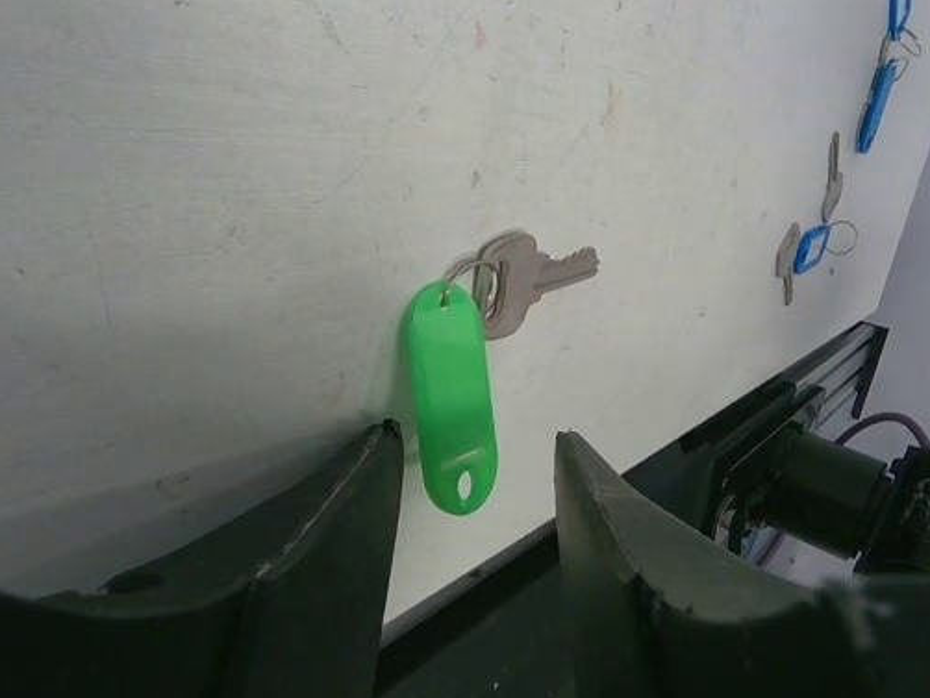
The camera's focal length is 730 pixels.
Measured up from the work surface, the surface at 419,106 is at 0 millimetres.
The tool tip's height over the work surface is 16 millimetres.
